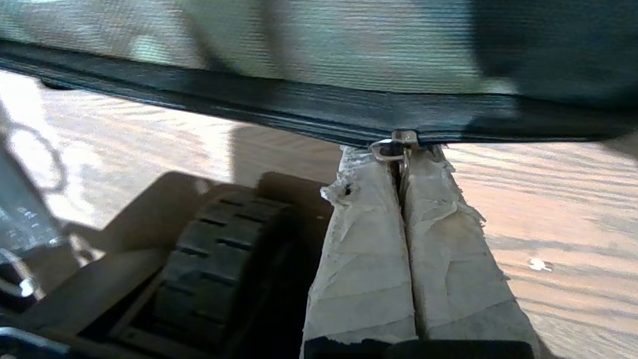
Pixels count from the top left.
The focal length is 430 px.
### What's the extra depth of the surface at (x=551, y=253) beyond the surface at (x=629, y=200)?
0.049 m

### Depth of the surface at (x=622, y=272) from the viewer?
0.311 m

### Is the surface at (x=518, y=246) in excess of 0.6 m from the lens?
no

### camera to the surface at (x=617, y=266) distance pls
0.310 m

